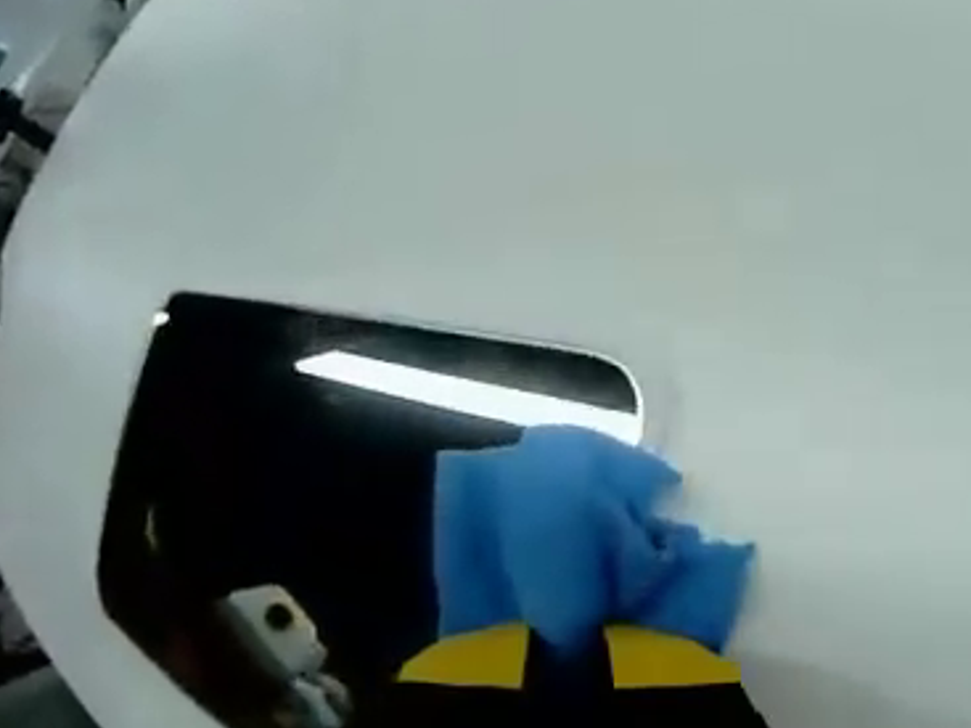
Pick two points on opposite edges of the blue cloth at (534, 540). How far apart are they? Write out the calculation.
Actual size ≈ 6.4 cm
Opposite edges: (435, 540), (713, 540)
Apparent size = 713 - 435 = 278 px
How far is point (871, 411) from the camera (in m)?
0.127
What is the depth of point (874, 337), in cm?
13.2
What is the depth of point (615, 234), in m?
0.164
